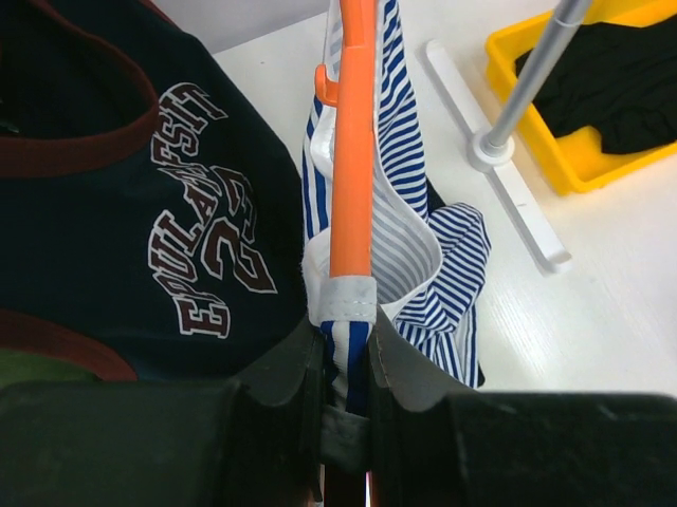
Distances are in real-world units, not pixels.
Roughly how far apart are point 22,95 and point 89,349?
13.7cm

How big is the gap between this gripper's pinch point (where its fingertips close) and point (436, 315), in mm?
326

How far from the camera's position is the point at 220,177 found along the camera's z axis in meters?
0.373

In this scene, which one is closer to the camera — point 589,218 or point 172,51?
point 172,51

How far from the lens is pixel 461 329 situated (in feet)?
1.600

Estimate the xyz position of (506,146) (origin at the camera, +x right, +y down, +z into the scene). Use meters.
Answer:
(0.213, -0.142, 0.540)

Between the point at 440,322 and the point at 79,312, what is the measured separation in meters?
0.352

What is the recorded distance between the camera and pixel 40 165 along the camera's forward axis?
18.3cm

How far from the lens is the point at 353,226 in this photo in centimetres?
10.9

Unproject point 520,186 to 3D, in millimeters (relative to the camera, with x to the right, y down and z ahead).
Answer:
(234, -90, 543)

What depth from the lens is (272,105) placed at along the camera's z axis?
0.605m

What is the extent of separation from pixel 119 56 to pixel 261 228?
10.43 inches

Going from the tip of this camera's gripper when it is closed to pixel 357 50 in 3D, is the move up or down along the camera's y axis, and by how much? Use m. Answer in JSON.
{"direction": "up", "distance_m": 0.080}

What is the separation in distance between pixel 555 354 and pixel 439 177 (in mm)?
271

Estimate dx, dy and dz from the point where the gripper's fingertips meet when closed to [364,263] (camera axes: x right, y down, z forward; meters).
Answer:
(0.004, -0.017, -0.041)

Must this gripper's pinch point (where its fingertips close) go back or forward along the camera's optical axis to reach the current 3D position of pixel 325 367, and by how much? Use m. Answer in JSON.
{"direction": "back", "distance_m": 0.048}

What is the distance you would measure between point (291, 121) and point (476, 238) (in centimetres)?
30.8

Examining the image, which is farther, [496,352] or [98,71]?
[496,352]

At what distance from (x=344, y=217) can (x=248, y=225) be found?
0.352 metres

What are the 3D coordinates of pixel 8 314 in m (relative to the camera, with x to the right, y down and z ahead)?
(-0.138, 0.025, 0.169)

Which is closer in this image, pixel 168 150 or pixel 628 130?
pixel 168 150

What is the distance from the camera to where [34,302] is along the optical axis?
0.590 feet

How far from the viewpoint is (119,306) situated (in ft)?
0.763

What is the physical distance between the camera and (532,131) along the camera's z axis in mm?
535

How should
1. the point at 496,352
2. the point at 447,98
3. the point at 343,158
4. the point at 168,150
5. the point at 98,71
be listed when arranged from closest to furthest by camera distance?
the point at 343,158, the point at 98,71, the point at 168,150, the point at 496,352, the point at 447,98

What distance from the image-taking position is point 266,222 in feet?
1.578

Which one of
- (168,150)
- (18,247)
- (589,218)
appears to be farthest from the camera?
(589,218)
